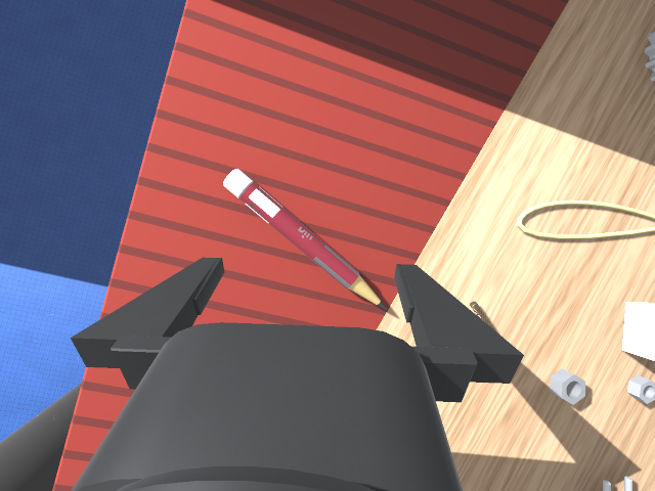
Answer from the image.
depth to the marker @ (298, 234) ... 7 inches
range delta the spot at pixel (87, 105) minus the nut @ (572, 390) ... 26 inches
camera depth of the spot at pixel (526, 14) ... 8 inches
